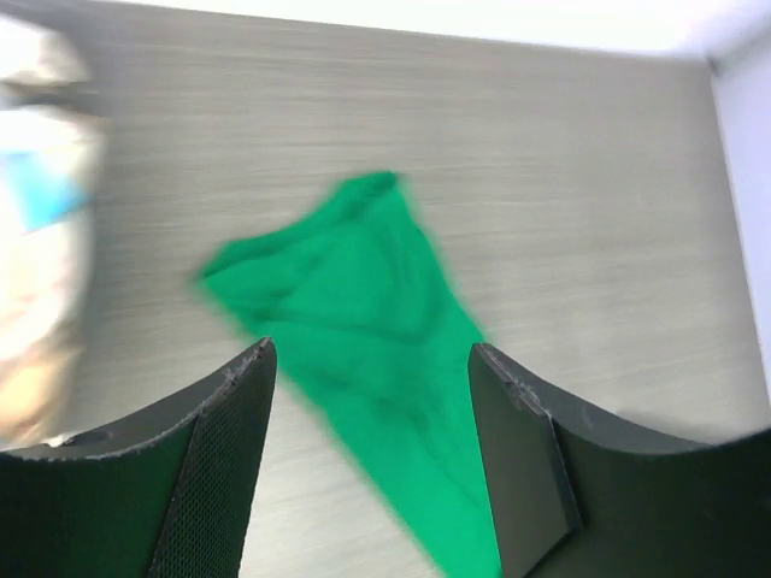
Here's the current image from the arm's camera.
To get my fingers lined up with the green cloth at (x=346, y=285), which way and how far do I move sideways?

3.4 cm left, approximately.

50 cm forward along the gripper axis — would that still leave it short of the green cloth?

no

